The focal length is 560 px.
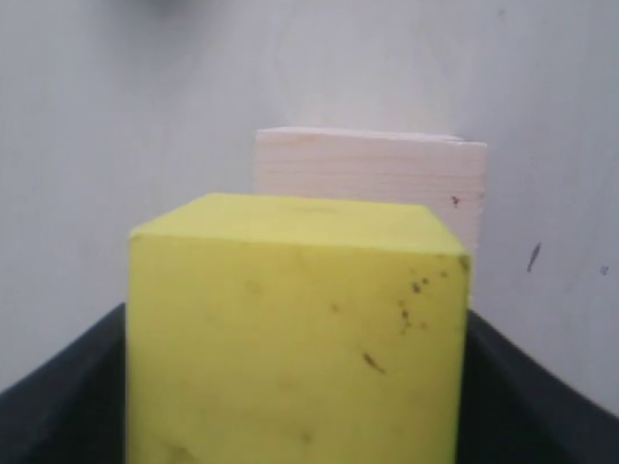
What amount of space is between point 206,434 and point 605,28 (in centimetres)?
24.7

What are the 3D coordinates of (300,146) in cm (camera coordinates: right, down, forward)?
(-0.3, -3.0, 19.5)

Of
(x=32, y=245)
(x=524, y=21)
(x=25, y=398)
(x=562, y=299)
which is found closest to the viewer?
(x=25, y=398)

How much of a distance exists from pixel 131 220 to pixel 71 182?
36mm

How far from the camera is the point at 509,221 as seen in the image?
271 mm

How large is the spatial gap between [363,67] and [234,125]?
6.9 cm

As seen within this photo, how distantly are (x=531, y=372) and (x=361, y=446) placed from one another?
1.19 inches

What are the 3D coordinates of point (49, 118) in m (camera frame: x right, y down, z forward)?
(-0.132, -0.058, 0.283)

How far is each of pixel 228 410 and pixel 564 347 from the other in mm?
228

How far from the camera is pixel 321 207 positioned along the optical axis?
138mm

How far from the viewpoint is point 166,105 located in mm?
276

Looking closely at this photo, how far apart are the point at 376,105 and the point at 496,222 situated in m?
0.08

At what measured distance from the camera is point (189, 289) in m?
0.10

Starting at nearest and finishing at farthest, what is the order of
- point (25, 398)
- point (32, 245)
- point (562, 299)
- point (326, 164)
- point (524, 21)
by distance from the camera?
point (25, 398), point (326, 164), point (524, 21), point (562, 299), point (32, 245)

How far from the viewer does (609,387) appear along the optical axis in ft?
0.93

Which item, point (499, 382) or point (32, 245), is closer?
point (499, 382)

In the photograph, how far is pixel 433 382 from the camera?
0.314ft

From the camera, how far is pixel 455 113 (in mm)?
264

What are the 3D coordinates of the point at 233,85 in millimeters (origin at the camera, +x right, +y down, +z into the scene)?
(-37, -72, 271)

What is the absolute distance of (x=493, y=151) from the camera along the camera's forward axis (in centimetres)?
26.6

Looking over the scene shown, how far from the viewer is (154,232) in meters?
0.10

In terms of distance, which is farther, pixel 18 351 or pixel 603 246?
pixel 18 351

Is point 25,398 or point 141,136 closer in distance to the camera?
point 25,398
